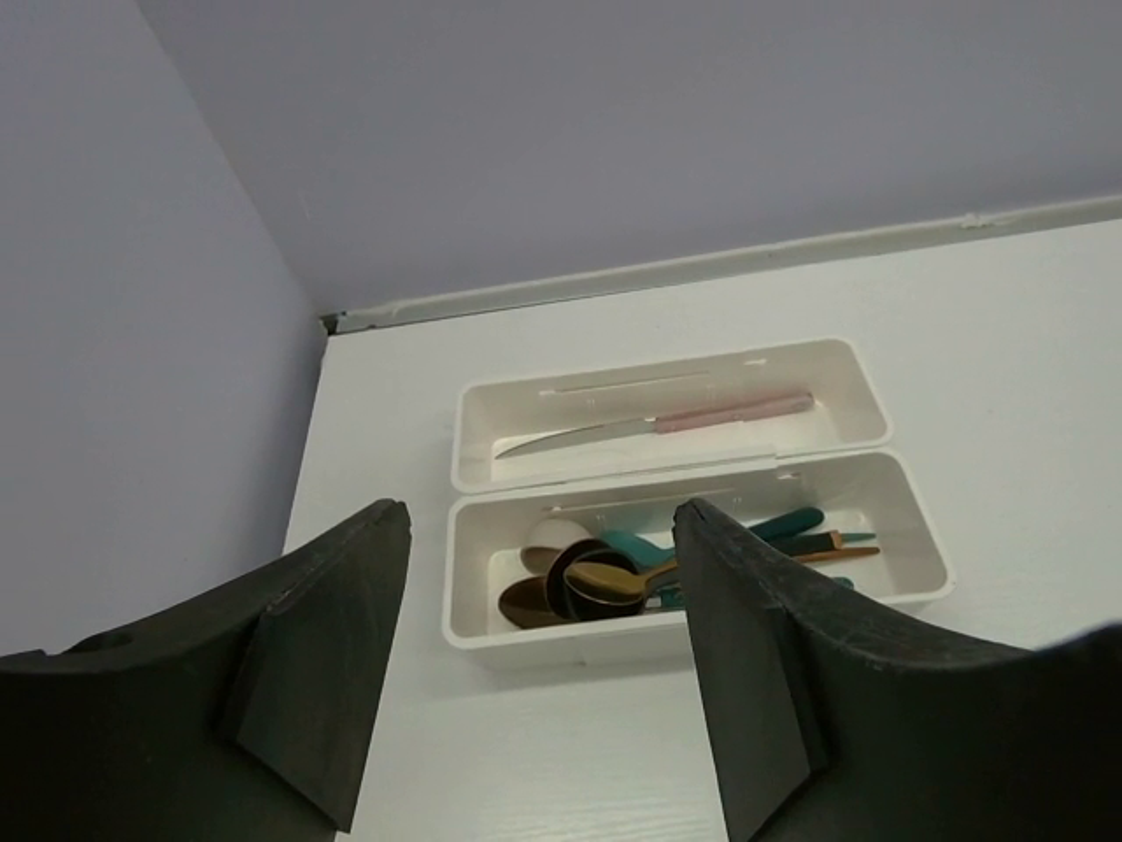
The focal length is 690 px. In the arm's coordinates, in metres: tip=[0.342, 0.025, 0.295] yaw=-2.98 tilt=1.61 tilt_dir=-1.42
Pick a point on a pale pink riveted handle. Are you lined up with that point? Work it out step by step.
Pale pink riveted handle: at (789, 404)
Where the gripper would land if lowered straight down: (637, 811)
Offset right in the picture ≈ 0.133 m
Offset up in the picture ≈ 0.260 m
Picture right, in the arm's axes = (cos(yaw), sin(yaw)) = (cos(-2.98), sin(-2.98)) = (-0.987, -0.161)
Picture up, in the arm's axes = (-sin(yaw), cos(yaw)) = (0.161, -0.987)
Move = offset right × picture right + offset up × picture up = 0.133 × (-0.987, -0.161) + 0.260 × (0.161, -0.987) = (-0.089, -0.278) m
Target = tip + move = (0.342, 0.025) + (-0.089, -0.278) = (0.253, -0.253) m
Distance to move = √((-0.089)² + (-0.278)²) = 0.292 m
Lined up (within 0.02 m)? 0.292 ≥ 0.02, so no
